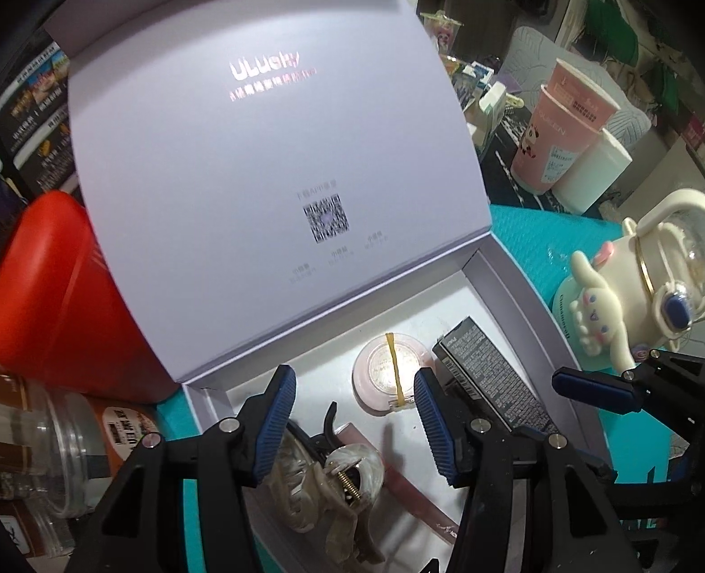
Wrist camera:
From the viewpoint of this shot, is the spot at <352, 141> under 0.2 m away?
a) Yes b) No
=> a
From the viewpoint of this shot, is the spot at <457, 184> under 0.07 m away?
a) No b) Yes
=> a
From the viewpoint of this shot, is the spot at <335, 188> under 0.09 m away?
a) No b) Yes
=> a
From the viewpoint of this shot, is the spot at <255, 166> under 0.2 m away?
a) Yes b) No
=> a
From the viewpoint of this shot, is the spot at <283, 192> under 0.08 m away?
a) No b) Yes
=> a
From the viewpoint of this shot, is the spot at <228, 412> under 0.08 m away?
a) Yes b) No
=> b
